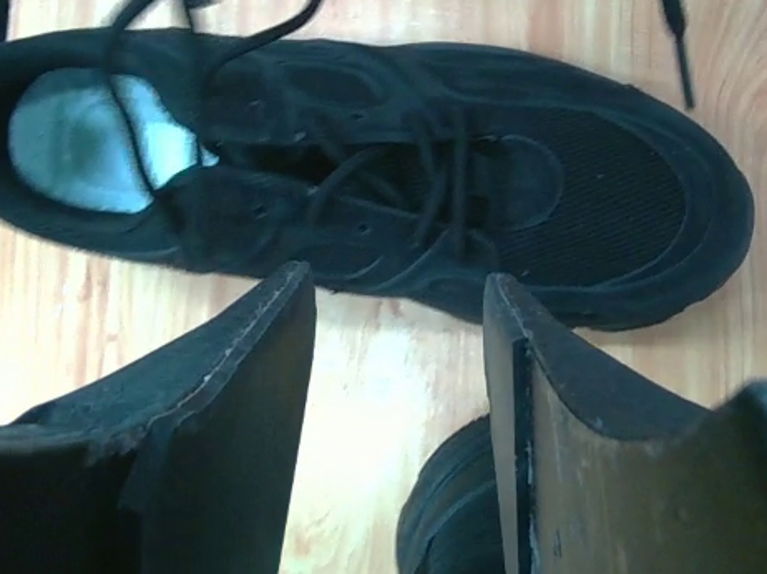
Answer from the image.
**Question:** which one closer to gripper, the black shoe at x=419, y=168 or the insole?
**Answer:** Closest is the black shoe.

